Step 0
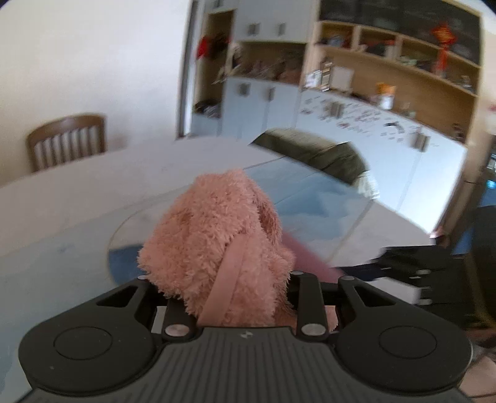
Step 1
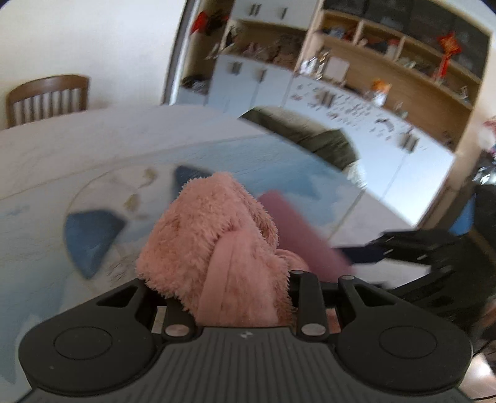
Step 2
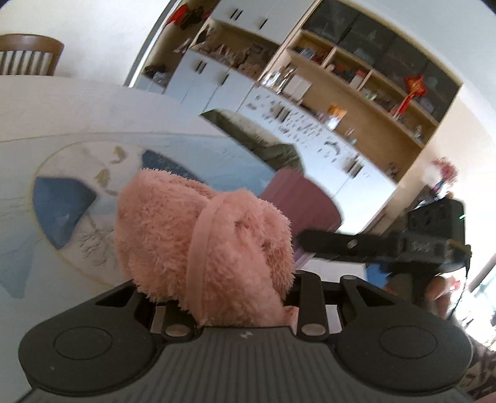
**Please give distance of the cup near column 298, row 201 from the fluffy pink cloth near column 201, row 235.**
About 11.5 centimetres.

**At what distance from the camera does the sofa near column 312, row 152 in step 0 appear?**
About 81.2 centimetres.

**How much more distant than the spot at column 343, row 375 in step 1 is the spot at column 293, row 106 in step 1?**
About 194.4 centimetres.

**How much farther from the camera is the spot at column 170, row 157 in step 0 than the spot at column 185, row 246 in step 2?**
49.2 centimetres.

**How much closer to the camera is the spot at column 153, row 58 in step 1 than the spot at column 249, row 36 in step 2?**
94.7 centimetres.

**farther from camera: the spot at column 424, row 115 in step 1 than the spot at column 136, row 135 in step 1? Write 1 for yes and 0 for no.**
1

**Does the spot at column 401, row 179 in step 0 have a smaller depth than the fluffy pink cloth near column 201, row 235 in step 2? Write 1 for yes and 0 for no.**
0

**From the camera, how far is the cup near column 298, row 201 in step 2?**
About 17.0 centimetres.

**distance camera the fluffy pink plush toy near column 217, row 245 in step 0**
About 7.5 centimetres.

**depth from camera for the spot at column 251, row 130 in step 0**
About 246.8 centimetres.

